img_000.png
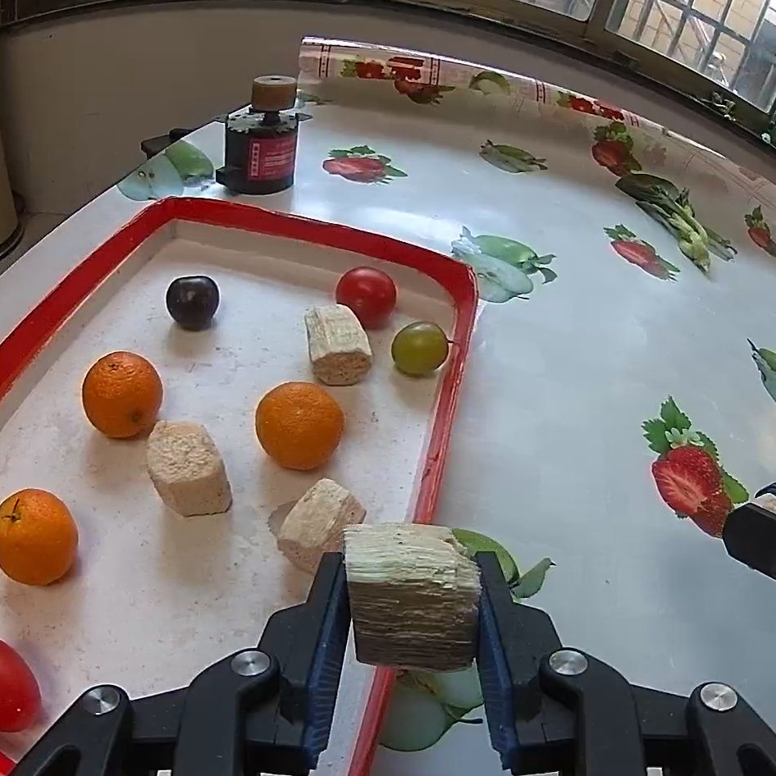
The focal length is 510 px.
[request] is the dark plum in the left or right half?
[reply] left
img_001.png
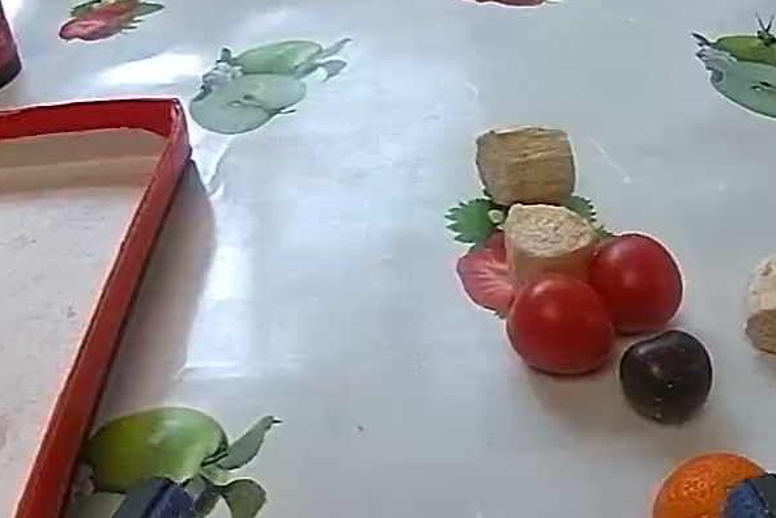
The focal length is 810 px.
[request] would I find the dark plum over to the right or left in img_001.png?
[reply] right
